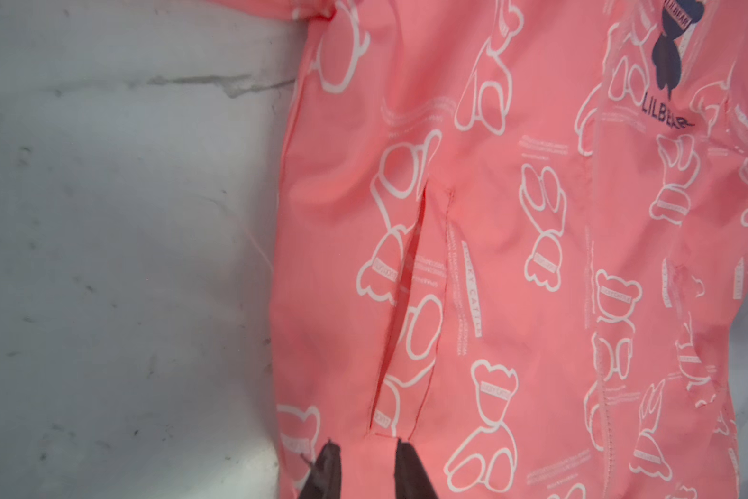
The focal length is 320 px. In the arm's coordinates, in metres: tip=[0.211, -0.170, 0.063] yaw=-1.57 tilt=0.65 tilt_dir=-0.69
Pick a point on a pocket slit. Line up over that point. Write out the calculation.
Pocket slit: pixel (410, 305)
Where the gripper would land: (342, 423)
Gap right in the image ≈ 0.028 m
Gap up in the image ≈ 0.042 m
Image right, in the arm's axes = (cos(yaw), sin(yaw)) = (cos(-1.57), sin(-1.57)) = (0.001, -1.000)
Image up, in the arm's axes = (-sin(yaw), cos(yaw)) = (1.000, 0.001)
Move = gap right * image right + gap up * image up = 0.028 * (0.001, -1.000) + 0.042 * (1.000, 0.001) = (0.042, -0.028) m
New position = tip + move = (0.211, -0.170) + (0.042, -0.028) = (0.253, -0.198) m
Length of the move = sqrt(0.042^2 + (-0.028)^2) = 0.050 m
Lined up already (within 0.02 m)? 0.050 >= 0.02, so no
